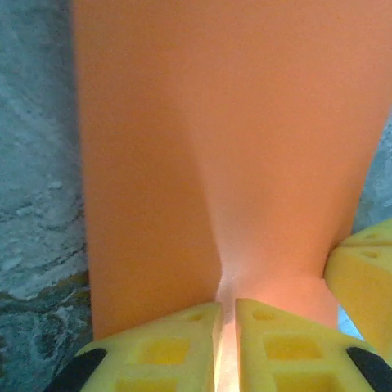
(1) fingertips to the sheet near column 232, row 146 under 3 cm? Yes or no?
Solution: No.
